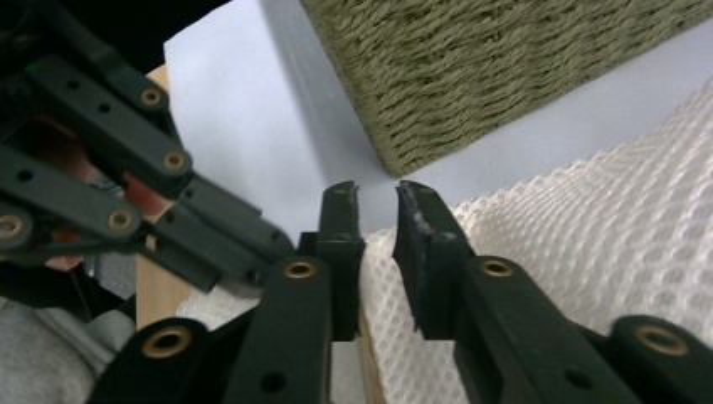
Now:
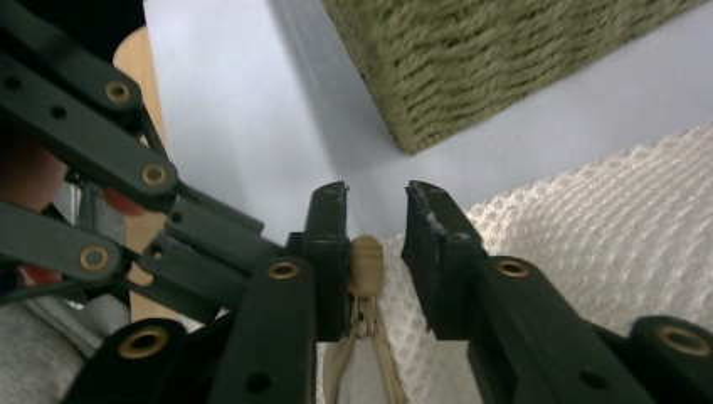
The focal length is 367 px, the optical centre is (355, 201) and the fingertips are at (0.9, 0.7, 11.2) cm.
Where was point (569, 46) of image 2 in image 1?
[530, 84]
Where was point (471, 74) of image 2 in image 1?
[445, 107]
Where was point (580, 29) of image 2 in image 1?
[538, 71]
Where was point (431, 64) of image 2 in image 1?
[409, 98]
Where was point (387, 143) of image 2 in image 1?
[376, 168]
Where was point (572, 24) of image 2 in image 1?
[530, 66]
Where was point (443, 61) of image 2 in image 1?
[419, 96]
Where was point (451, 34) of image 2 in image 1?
[424, 74]
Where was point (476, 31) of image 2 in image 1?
[446, 71]
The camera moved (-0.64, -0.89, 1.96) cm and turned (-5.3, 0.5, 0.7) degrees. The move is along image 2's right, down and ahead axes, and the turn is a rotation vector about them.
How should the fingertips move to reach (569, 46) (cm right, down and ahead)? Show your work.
Match in image 1: (530, 84)
Lens distortion: small
Corrected for the turn = (530, 84) rotated by (5.3, -0.5, -0.7) degrees = (530, 44)
Disparity in x = 530 − 569 = -39 px
Pixels from centre = 530 − 355 = 175 px
Depth = (focal length × move right − pixels from centre × move ahead) / disparity = (367 × (-0.64) − 175 × 1.96) / (-39) = (-234.88 − 343) / (-39) = -577.88 / (-39) = 14.8 cm
Right of the camera = (x − centre x) × depth / focal length = (569 − 355) × 14.8 / 367 = 8.6 cm
Down from the camera = (y − centre y) × depth / focal length = (46 − 201) × 14.8 / 367 = -6.3 cm
Offset = (right, down, depth) − fingertips = (8.6, -6.3, 14.8) − (0.9, 0.7, 11.2) = (7.7, -7.0, 3.6) cm
Between the fingers? no
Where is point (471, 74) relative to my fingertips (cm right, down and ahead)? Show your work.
Match in image 1: (445, 107)
Lens distortion: small
Corrected for the turn = (445, 107) rotated by (5.3, -0.5, -0.7) degrees = (443, 69)
Disparity in x = 443 − 471 = -28 px
Pixels from centre = 443 − 355 = 88 px
Depth = (focal length × move right − pixels from centre × move ahead) / disparity = (367 × (-0.64) − 88 × 1.96) / (-28) = (-234.88 − 172.48) / (-28) = -407.36 / (-28) = 14.5 cm
Right of the camera = (x − centre x) × depth / focal length = (471 − 355) × 14.5 / 367 = 4.6 cm
Down from the camera = (y − centre y) × depth / focal length = (74 − 201) × 14.5 / 367 = -5.0 cm
Offset = (right, down, depth) − fingertips = (4.6, -5.0, 14.5) − (0.9, 0.7, 11.2) = (3.7, -5.7, 3.3) cm
Between the fingers? no
